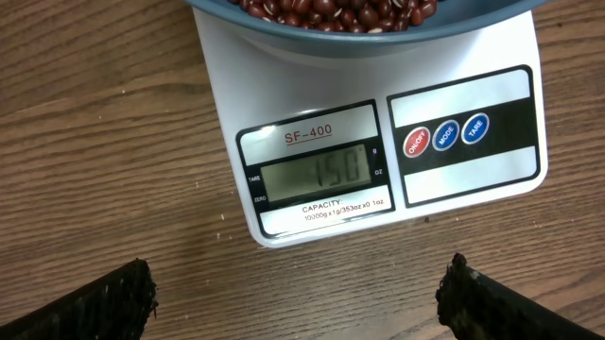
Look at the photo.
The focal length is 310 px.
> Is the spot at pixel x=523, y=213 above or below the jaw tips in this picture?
above
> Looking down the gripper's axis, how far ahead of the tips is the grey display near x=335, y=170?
approximately 0.065 m
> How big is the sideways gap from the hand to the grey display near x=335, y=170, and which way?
right 0.016 m
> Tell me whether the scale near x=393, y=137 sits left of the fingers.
no
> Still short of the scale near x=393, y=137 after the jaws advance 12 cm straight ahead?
no
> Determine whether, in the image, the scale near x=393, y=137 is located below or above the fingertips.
above
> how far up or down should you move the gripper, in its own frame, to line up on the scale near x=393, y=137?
up 0.022 m
